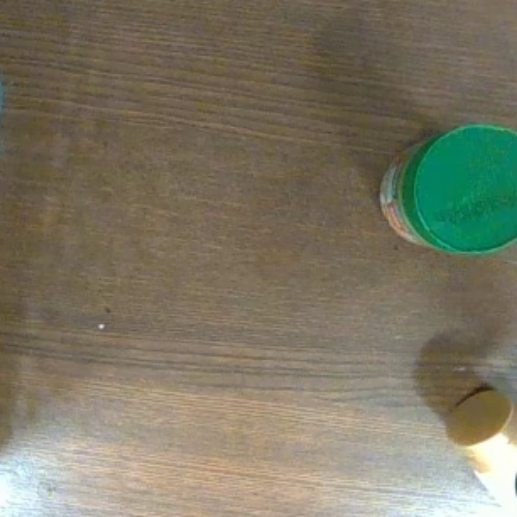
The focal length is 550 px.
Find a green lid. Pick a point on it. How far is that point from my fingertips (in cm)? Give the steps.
Where the fingertips would meet: at (247, 466), depth ~ 9.5 cm
Green lid: at (473, 178), depth ~ 27.6 cm
Ahead = object depth - fingertip depth = 27.6 - 9.5 = 18.1 cm
Right of the fingertips ~ 11.3 cm
Down from the fingertips ~ -8.1 cm
Total distance = sqrt(ahead**2 + right**2 + down**2) = sqrt(18.1**2 + 11.3**2 + (-8.1)**2) = 22.8 cm
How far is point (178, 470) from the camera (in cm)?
38.2
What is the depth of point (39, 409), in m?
0.380
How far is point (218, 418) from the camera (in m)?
0.378
